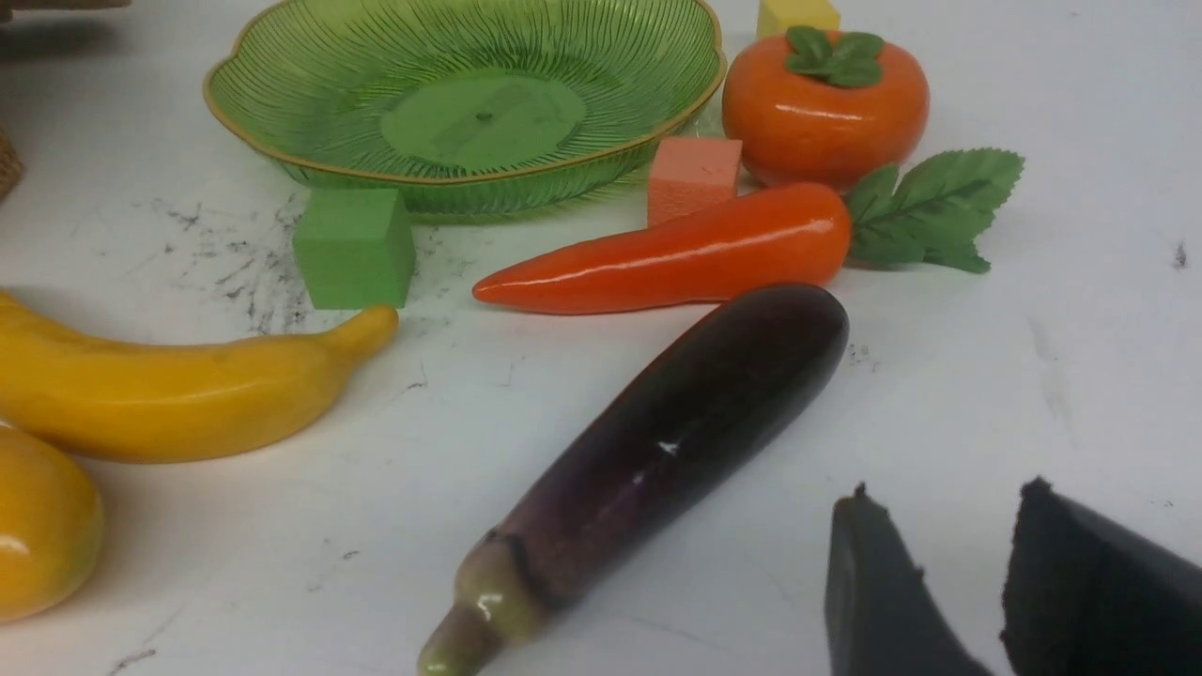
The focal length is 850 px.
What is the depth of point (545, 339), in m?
0.324
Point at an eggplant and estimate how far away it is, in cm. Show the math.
Pixel: (677, 432)
Edge pixels: (581, 434), (663, 529)
Size in pixels = sqrt((663 - 581)^2 + (529 - 434)^2) = 125 px
Physical size ≈ 3.6 cm
Distance = focal length * physical size / size in pixels = 850 * 3.6 / 125 = 24.5 cm
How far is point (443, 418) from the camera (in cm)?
29.5
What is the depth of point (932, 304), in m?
0.335
